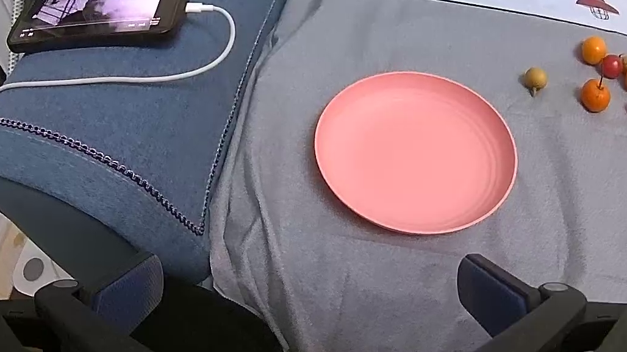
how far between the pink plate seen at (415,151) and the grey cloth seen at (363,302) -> 16.4 centimeters
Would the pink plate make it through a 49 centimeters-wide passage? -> Yes
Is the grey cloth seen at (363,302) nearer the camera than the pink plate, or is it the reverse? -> The grey cloth
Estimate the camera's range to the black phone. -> 34.3 centimeters
